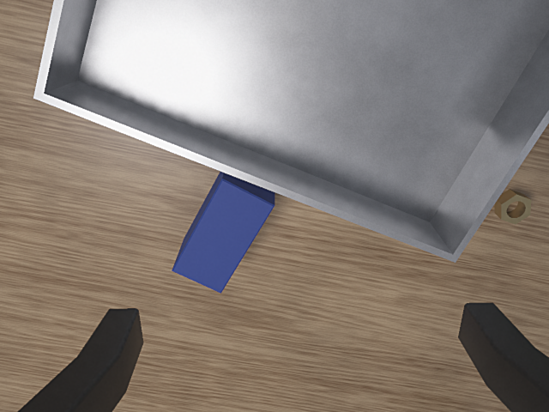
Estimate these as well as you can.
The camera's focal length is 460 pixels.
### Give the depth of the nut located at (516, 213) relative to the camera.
0.309 m

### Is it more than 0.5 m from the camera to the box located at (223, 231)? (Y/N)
N

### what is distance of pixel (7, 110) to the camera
0.285 m

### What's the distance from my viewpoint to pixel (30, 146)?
0.295 m

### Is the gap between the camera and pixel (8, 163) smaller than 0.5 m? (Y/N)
Y

